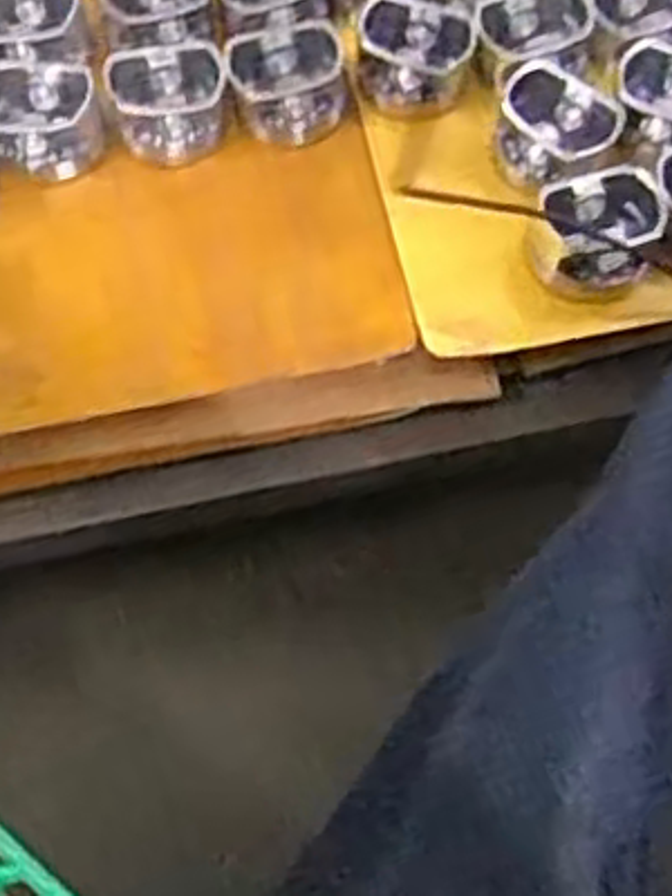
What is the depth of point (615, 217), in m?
0.761
